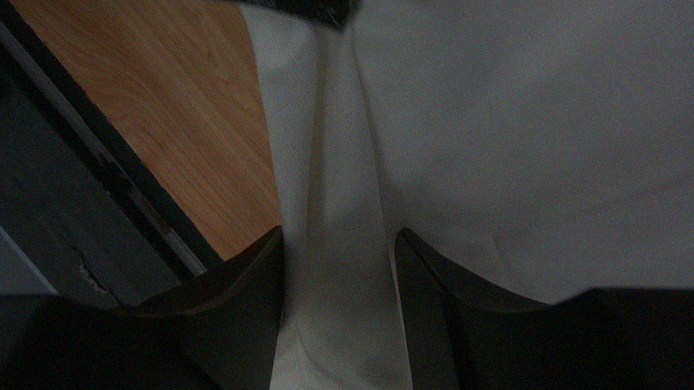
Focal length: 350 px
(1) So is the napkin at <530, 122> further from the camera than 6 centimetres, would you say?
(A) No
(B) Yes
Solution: (B) Yes
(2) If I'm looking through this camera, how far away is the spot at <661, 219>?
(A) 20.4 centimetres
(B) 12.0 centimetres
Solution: (B) 12.0 centimetres
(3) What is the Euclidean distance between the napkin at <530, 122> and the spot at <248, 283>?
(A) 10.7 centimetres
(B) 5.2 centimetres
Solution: (A) 10.7 centimetres
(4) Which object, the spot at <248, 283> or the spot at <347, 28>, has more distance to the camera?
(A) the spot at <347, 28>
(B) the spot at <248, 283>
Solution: (A) the spot at <347, 28>
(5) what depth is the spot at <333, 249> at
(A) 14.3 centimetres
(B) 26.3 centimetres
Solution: (A) 14.3 centimetres
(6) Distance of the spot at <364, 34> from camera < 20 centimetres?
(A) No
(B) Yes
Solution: (B) Yes
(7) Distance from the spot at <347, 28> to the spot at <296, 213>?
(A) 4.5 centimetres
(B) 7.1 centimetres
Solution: (B) 7.1 centimetres
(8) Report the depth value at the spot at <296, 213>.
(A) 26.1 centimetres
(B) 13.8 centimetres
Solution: (B) 13.8 centimetres
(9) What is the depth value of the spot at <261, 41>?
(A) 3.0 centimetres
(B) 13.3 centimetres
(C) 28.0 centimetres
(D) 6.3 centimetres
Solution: (B) 13.3 centimetres
